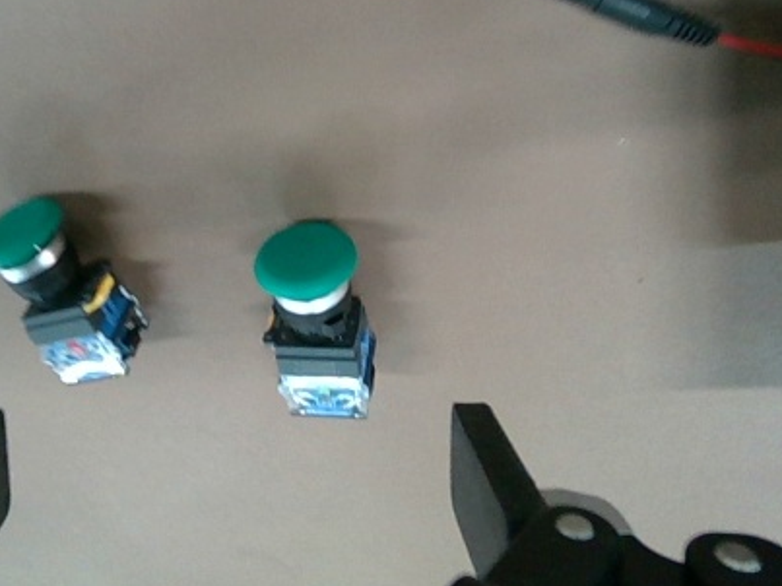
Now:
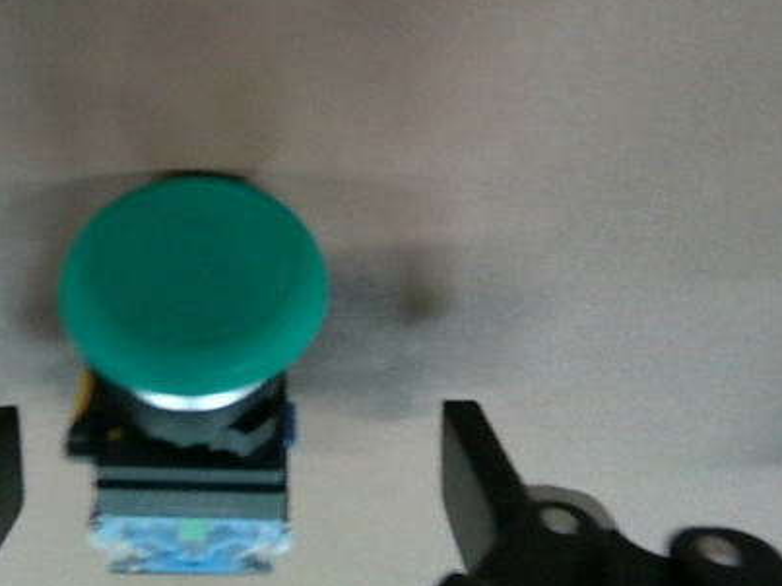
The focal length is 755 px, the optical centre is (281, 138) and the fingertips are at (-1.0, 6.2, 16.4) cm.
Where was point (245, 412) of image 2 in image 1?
[332, 317]
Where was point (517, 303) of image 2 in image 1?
[471, 277]
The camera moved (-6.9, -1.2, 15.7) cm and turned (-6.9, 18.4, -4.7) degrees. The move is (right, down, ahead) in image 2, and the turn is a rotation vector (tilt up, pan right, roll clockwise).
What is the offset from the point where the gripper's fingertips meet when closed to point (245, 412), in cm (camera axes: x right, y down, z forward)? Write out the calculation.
In image 1: (332, 317)
Lens distortion: small
With the camera's turn undone = (332, 317) rotated by (6.9, -18.4, 4.7) degrees = (75, 220)
Parallax in y = 220 - 412 = -192 px
Pixels from centre = 220 - 138 = 82 px
Depth = (focal length * move down - pixels from centre * move ahead) / parallax = (755 * (-1.2) - 82 * 15.7) / (-192) = (-906 - 1287.4) / (-192) = -2193.4 / (-192) = 11.4 cm
Right of the camera = (x - centre x) * depth / focal length = (245 - 281) * 11.4 / 755 = -0.5 cm
Down from the camera = (y - centre y) * depth / focal length = (412 - 138) * 11.4 / 755 = 4.1 cm
From the fingertips = (right, down, depth) - fingertips = (-0.5, 4.1, 11.4) - (-1.0, 6.2, 16.4) = (0.5, -2.1, -5.0) cm
Between the fingers? no
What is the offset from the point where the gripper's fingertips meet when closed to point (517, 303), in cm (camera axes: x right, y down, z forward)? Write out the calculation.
In image 1: (471, 277)
Lens distortion: small
With the camera's turn undone = (471, 277) rotated by (6.9, -18.4, 4.7) degrees = (216, 186)
Parallax in x = 216 - 517 = -301 px
Pixels from centre = 216 - 281 = -65 px
Depth = (focal length * move right - pixels from centre * move ahead) / parallax = (755 * (-6.9) - (-65) * 15.7) / (-301) = (-5209.5 - (-1020.5)) / (-301) = -4189 / (-301) = 13.9 cm
Right of the camera = (x - centre x) * depth / focal length = (517 - 281) * 13.9 / 755 = 4.3 cm
Down from the camera = (y - centre y) * depth / focal length = (303 - 138) * 13.9 / 755 = 3.0 cm
From the fingertips = (right, down, depth) - fingertips = (4.3, 3.0, 13.9) - (-1.0, 6.2, 16.4) = (5.3, -3.2, -2.5) cm
Between the fingers? no
